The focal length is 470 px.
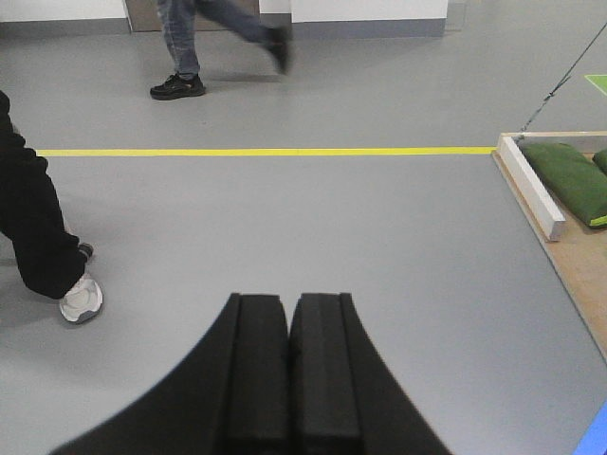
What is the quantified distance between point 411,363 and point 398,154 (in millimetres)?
951

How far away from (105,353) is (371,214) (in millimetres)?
886

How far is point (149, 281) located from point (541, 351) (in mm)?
1038

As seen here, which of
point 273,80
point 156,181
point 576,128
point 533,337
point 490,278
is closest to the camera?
point 533,337

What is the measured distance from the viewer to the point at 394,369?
109.0 cm

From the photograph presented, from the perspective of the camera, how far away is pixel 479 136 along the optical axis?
1.932 metres

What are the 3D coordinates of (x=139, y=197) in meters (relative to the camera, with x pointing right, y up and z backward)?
(-0.557, 0.030, -1.707)

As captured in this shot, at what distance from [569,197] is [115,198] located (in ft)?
5.012

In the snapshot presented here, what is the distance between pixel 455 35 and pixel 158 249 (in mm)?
2389

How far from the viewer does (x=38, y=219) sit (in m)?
1.097

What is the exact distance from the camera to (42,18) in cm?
332.9

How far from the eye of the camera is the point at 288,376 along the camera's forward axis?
0.099 metres

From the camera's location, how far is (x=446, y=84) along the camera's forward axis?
237.1cm

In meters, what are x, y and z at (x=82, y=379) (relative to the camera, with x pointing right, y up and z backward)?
(-0.497, -0.411, -1.110)

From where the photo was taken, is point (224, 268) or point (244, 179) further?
point (244, 179)

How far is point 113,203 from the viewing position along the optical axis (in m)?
1.687

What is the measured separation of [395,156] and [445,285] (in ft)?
2.269

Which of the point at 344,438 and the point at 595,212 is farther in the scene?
the point at 595,212

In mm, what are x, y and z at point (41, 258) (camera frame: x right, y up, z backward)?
(-617, -129, -1154)

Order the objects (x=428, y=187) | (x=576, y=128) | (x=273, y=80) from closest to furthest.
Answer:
(x=428, y=187)
(x=576, y=128)
(x=273, y=80)

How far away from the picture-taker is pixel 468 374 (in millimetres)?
1065

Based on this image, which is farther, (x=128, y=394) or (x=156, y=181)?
(x=156, y=181)

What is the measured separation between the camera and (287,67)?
2.681 meters
